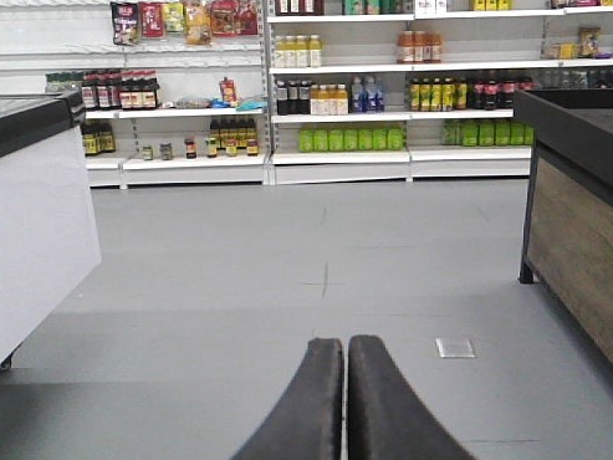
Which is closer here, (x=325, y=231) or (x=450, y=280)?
(x=450, y=280)

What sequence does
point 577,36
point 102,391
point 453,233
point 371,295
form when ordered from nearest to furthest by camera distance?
point 102,391 < point 371,295 < point 453,233 < point 577,36

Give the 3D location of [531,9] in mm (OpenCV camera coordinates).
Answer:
(1308, -1283, 3528)

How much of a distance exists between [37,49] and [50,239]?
2.647 meters

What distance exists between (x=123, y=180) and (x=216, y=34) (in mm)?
1037

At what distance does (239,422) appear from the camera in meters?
1.633

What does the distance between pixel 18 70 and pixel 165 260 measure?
6.357ft

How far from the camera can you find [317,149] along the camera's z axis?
3775 mm

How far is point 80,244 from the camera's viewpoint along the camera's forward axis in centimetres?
175.4

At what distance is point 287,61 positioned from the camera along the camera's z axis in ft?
11.645

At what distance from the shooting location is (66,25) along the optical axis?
12.283 ft

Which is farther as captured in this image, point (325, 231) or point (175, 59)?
point (175, 59)

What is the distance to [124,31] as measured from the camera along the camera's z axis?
3.704 meters

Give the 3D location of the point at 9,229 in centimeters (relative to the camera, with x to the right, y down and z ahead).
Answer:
(-64.8, -0.1, 140.4)

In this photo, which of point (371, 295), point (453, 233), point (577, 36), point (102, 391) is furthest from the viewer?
point (577, 36)

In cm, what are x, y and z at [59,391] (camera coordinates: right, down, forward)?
(-70.4, 46.1, 182.5)

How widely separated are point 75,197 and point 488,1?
8.650 ft

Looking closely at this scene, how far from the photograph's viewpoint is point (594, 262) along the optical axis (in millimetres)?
1643

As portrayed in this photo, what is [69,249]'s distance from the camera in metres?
1.687

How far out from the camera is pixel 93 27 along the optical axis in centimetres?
374.5

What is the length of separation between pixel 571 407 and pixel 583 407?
3.1cm

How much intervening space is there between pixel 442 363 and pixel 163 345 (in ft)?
2.913

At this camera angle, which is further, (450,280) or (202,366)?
(450,280)
